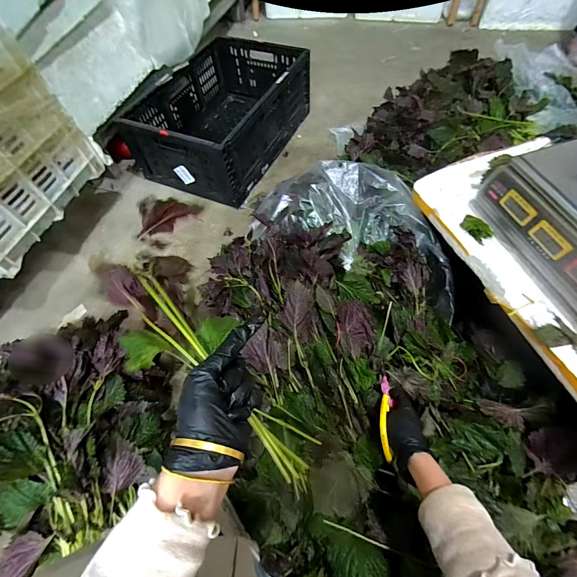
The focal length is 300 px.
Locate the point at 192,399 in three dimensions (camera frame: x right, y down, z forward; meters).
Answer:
(-0.076, 0.088, 0.241)

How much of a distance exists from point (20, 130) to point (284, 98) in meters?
0.755

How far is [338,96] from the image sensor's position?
1280 mm

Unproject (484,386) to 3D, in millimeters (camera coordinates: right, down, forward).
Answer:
(385, 192, 593)

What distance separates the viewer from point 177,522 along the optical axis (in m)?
0.202

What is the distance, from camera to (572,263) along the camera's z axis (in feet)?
1.556

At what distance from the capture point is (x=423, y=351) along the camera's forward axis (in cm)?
56.5

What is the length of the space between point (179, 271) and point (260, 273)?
0.808 feet

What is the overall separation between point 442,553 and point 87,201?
1244mm

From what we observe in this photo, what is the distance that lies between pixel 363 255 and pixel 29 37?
39.25 inches

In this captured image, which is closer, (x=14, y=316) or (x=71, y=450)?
(x=71, y=450)

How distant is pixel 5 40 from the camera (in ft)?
2.056

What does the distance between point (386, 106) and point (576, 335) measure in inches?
38.56

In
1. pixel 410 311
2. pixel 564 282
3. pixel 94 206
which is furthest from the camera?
pixel 94 206

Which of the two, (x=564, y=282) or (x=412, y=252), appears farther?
(x=412, y=252)

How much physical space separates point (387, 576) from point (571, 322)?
475mm

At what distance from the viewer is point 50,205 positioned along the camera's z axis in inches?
29.58

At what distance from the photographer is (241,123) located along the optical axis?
2.861 feet

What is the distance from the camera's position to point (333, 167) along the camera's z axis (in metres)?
0.743

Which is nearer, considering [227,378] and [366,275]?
[227,378]

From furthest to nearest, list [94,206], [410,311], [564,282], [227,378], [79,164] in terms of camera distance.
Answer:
[94,206]
[79,164]
[410,311]
[564,282]
[227,378]

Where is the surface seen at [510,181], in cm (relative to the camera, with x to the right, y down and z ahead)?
(39.7, -19.2, 54.2)

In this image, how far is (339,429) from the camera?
20.75 inches
